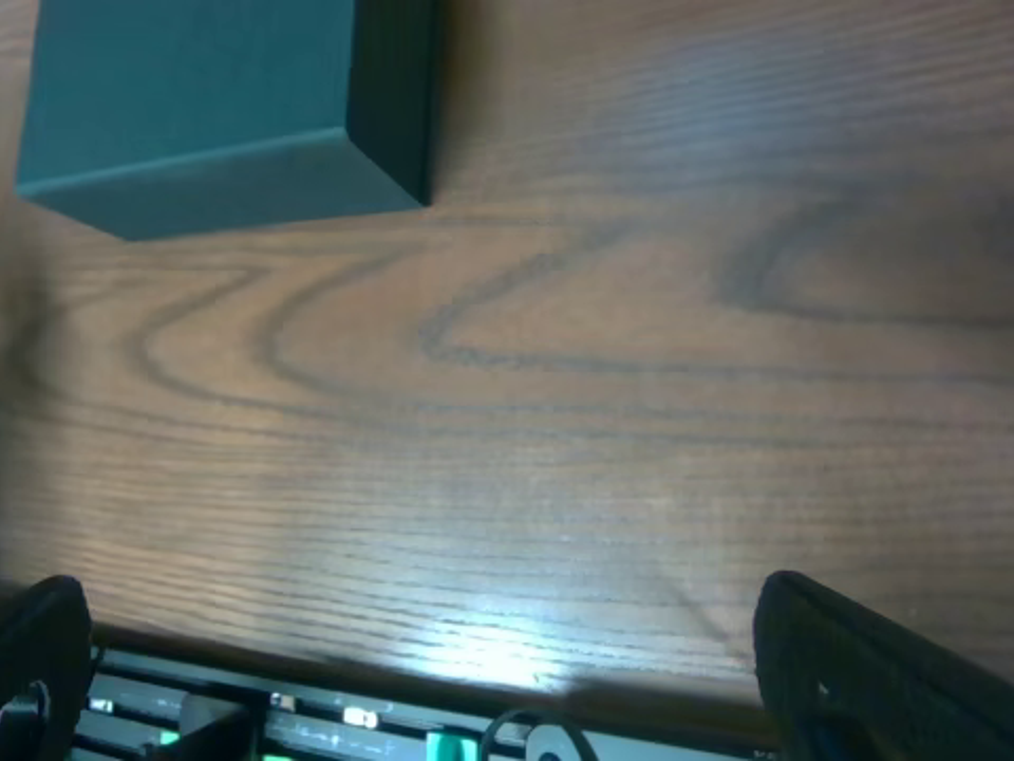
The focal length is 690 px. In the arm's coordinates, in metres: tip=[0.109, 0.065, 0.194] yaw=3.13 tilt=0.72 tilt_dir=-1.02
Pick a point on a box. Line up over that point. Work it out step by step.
Box: at (229, 113)
Going straight down, the gripper lands at: (627, 539)
Error right in the picture ≈ -0.143 m
Error up in the picture ≈ 0.178 m
Picture right, in the arm's axes = (cos(yaw), sin(yaw)) = (cos(3.13), sin(3.13)) = (-1.000, 0.012)
Picture up, in the arm's axes = (-sin(yaw), cos(yaw)) = (-0.012, -1.000)
Move = error right · picture right + error up · picture up = -0.143 · (-1.000, 0.012) + 0.178 · (-0.012, -1.000) = (0.141, -0.180) m
Target = tip + move = (0.109, 0.065) + (0.141, -0.180) = (0.250, -0.115) m
Length of the move = √(0.141² + (-0.180)²) = 0.229 m
Lined up to begin with (within 0.02 m)? 0.229 ≥ 0.02, so no
